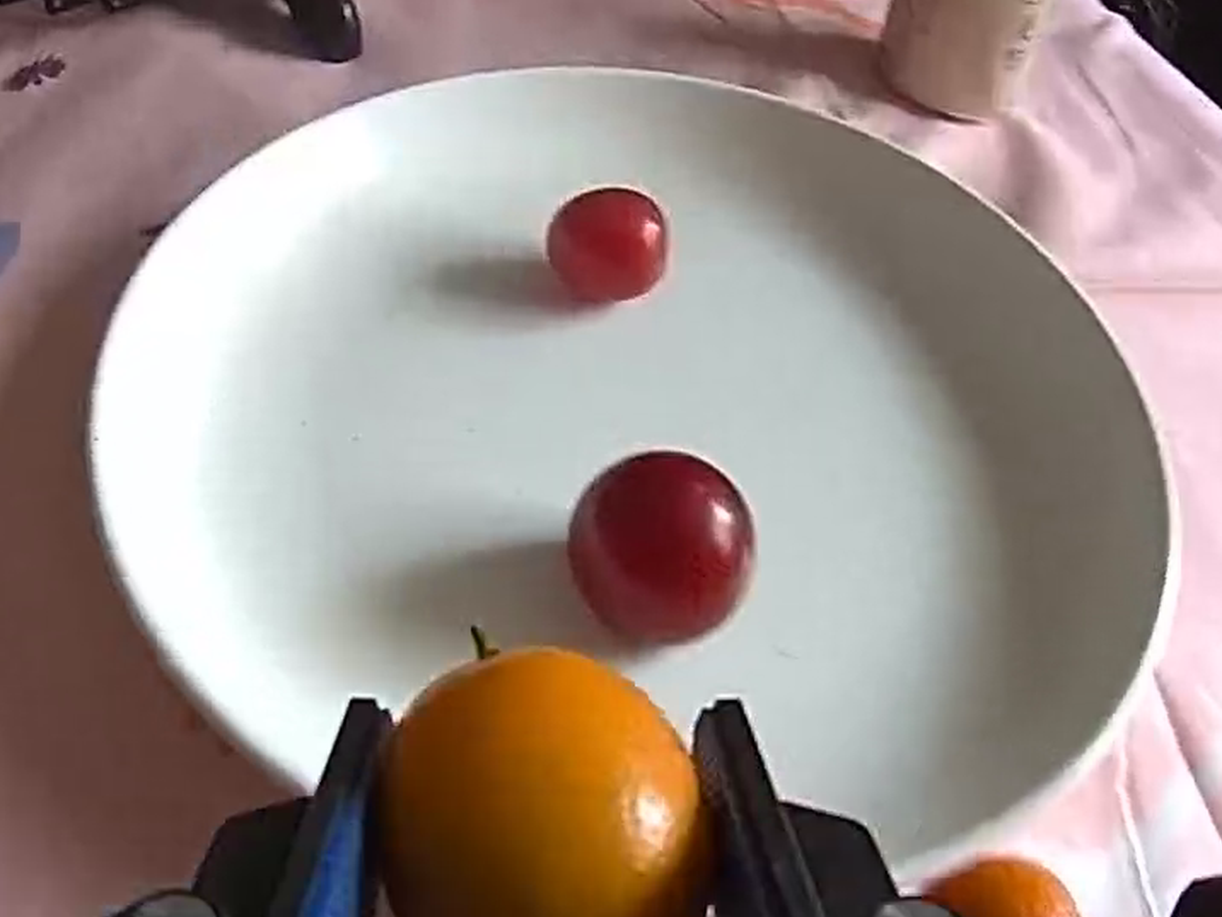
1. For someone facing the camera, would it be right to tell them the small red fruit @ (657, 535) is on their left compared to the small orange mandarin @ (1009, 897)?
No.
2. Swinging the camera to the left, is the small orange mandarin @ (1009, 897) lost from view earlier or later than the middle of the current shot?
Earlier.
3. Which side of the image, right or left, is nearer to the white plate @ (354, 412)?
Left.
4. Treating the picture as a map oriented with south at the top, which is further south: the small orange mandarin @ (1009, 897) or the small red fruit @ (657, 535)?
The small red fruit.
